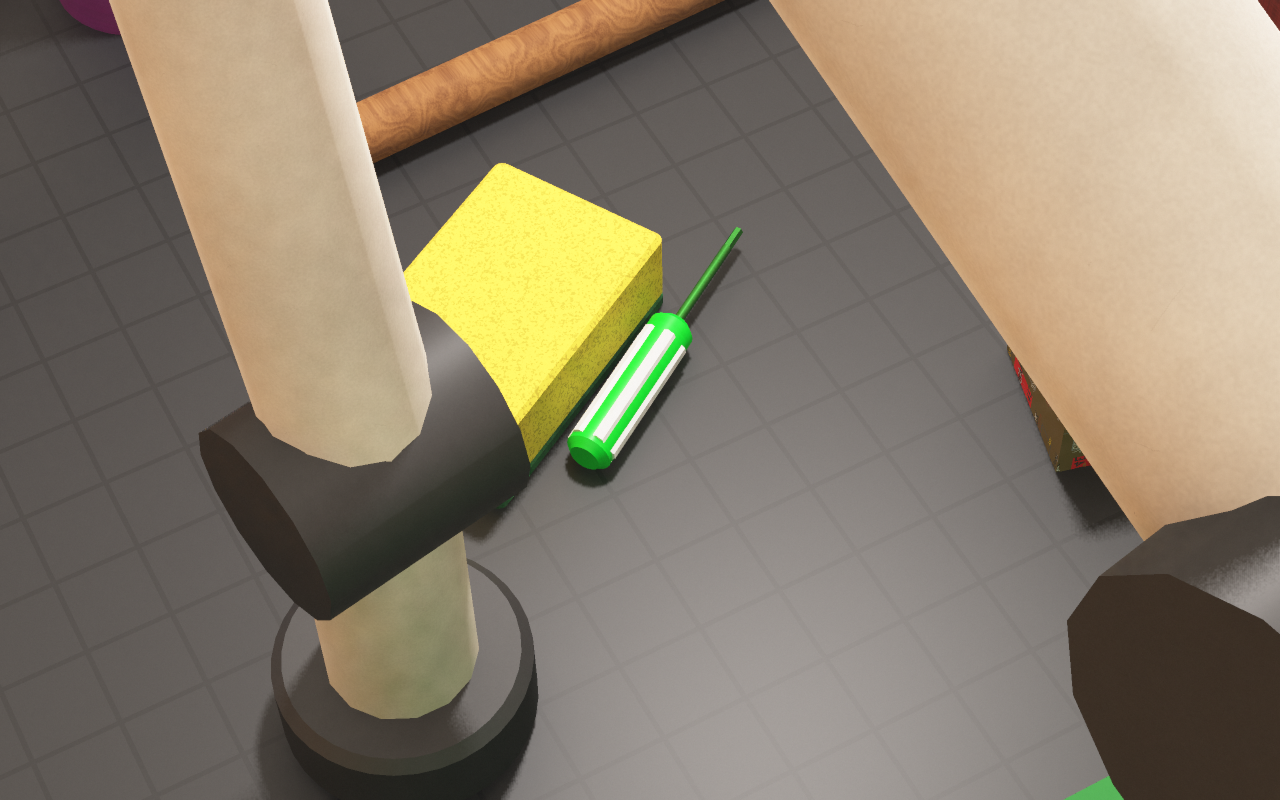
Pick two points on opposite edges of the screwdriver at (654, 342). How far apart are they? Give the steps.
Actual size ≈ 1.8 cm
Endpoints: (640, 333), (680, 360)
Apparent size = √((680 − 640)² + (360 − 333)²) = 48 px
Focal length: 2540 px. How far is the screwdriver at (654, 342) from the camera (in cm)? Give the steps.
Distance from the camera = focal length × actual size ÷ apparent size = 2540 × 1.8 ÷ 48 = 95.2 cm
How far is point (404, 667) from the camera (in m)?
0.806
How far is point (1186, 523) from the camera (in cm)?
31.4
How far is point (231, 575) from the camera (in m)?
0.908
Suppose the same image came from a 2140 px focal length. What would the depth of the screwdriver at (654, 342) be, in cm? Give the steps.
Distance from the camera = focal length × actual size ÷ apparent size = 2140 × 1.8 ÷ 48 = 80.2 cm
